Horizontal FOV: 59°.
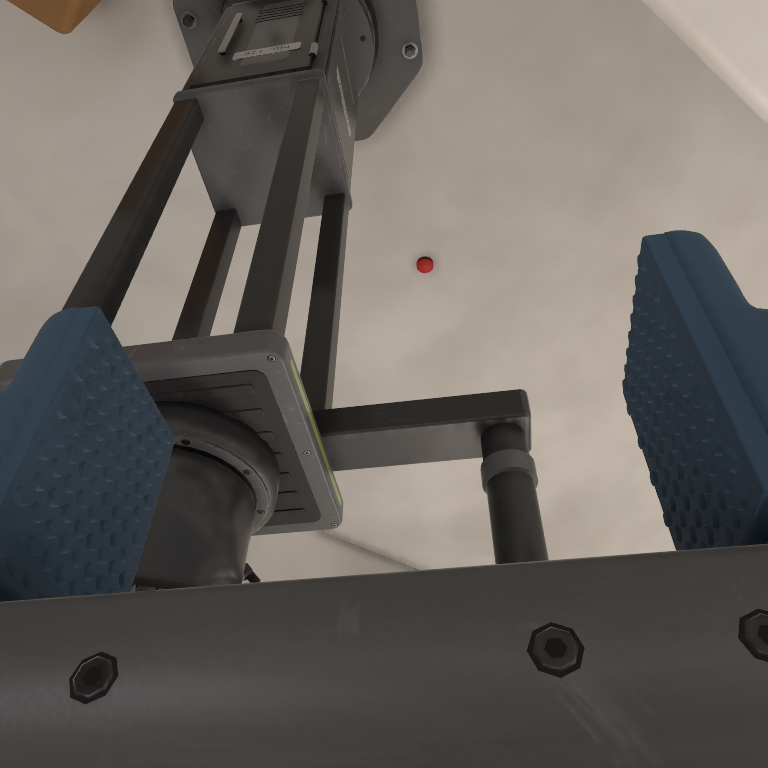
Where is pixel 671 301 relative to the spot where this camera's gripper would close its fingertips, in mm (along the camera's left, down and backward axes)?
(-44, -6, 31)

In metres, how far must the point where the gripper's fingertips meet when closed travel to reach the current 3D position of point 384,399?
1.61

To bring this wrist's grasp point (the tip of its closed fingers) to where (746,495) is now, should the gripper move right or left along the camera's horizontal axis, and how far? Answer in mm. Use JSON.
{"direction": "right", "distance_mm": 44}

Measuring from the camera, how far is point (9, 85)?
3.894ft

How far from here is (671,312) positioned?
0.332 ft

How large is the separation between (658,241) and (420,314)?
1437 mm

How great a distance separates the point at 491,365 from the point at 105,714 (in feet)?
5.30

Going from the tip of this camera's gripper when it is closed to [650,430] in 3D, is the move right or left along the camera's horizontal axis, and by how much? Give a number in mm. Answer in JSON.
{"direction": "right", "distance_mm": 48}

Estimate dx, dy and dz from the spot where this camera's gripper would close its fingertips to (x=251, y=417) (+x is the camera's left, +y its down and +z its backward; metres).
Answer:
(0.083, 0.028, -0.301)

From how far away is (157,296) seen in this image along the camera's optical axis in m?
1.51

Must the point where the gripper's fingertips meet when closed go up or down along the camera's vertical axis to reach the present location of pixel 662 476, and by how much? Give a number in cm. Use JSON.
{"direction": "down", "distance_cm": 2.2}

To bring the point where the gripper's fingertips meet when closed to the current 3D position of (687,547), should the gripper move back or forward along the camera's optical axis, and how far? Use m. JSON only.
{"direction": "back", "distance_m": 0.027}

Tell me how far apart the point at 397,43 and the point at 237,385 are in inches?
34.48

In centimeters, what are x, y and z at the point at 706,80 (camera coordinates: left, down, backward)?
(-55.4, -52.2, -117.1)

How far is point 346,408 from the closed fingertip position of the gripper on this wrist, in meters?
0.37

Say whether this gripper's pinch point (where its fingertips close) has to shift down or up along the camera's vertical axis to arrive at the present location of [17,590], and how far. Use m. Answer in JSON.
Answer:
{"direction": "down", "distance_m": 0.035}

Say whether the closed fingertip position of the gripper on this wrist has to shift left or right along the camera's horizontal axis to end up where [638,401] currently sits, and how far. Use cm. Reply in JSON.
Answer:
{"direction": "right", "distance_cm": 4.8}

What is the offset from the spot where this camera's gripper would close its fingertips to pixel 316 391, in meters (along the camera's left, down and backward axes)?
(0.056, 0.013, -0.450)

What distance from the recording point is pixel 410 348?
1.61 m

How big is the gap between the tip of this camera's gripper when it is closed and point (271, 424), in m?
0.32
